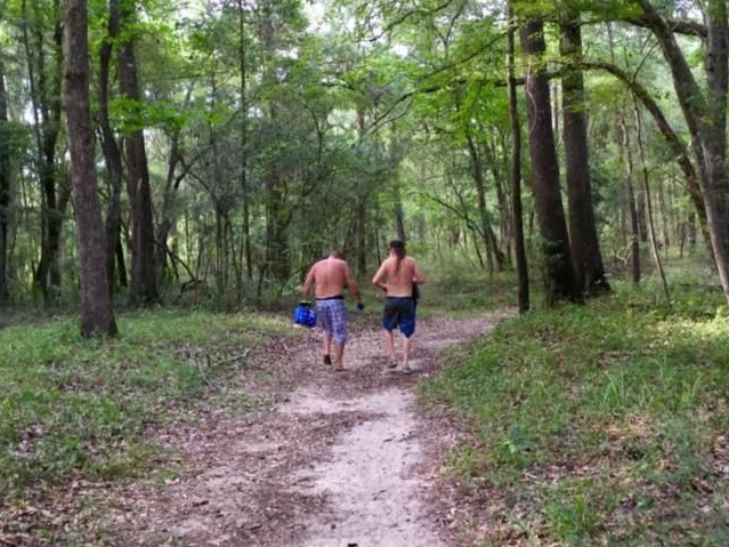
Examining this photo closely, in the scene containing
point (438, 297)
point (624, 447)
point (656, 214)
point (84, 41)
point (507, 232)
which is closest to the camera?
point (624, 447)

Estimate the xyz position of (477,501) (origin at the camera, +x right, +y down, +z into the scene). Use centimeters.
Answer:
(90, 181, 514)

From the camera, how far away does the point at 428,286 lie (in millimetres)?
27631

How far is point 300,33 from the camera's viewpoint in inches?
826

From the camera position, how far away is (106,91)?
14.8 meters

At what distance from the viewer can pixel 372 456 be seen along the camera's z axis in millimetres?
6682

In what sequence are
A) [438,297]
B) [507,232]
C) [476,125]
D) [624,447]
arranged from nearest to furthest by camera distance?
[624,447], [476,125], [438,297], [507,232]

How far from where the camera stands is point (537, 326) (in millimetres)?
11260

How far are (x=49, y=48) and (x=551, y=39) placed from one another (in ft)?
58.3

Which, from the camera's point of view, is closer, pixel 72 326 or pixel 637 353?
pixel 637 353

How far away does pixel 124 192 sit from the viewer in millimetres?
30342

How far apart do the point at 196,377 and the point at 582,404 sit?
5.57 m

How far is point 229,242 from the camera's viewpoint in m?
23.1

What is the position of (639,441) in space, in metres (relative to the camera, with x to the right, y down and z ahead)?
(2.31, 1.41, 5.43)

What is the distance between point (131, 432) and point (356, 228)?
1851 centimetres

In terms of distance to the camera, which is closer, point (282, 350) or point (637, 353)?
point (637, 353)

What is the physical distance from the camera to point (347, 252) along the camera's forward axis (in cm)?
2602

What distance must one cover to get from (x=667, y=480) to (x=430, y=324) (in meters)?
12.4

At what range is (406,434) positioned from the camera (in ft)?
23.8

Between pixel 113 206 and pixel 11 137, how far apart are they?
24.0ft

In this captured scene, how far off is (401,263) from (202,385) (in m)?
3.58

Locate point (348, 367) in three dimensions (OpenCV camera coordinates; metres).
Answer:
(-0.28, 1.66, 11.56)
